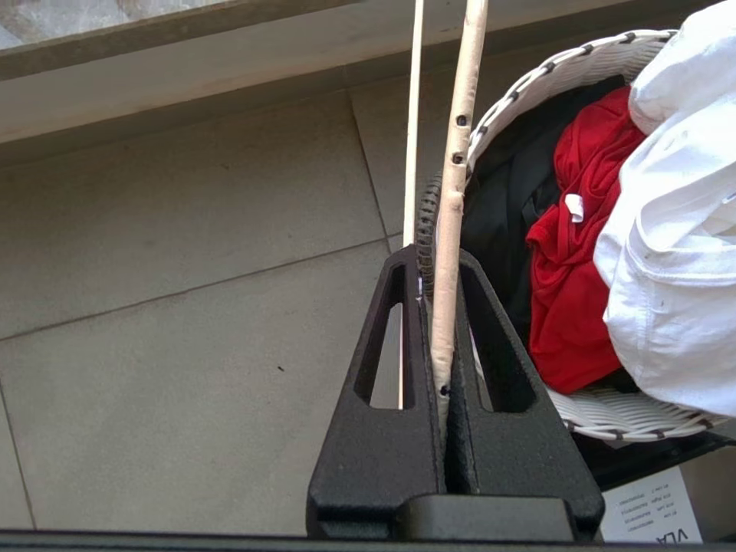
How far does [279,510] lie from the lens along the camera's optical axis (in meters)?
0.76

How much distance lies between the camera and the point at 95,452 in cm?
77.2

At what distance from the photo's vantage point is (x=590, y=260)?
443mm

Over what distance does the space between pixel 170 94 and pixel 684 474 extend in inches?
31.63

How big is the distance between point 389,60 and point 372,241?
10.99 inches

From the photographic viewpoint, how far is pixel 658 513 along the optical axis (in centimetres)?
52.5

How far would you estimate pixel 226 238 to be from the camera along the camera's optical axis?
0.81 metres

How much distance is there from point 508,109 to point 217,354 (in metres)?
0.57

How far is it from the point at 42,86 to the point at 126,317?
1.145 ft

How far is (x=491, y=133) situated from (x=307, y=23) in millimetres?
285

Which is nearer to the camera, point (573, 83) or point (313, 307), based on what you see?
point (573, 83)

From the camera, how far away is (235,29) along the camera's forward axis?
22.99 inches

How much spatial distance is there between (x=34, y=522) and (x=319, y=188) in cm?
66.4

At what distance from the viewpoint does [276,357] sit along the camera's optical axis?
0.79 m

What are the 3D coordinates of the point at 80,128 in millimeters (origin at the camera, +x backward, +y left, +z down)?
(-748, 426, -218)

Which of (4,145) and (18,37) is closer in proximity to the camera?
(18,37)

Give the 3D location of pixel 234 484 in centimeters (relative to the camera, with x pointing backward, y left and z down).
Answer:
(-76.8, 20.7, 32.2)

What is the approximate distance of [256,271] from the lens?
0.81 meters

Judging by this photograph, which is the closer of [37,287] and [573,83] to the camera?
[573,83]

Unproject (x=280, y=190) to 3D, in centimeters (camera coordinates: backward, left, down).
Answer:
(-82.3, 14.4, -14.0)

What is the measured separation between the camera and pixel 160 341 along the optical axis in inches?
31.28
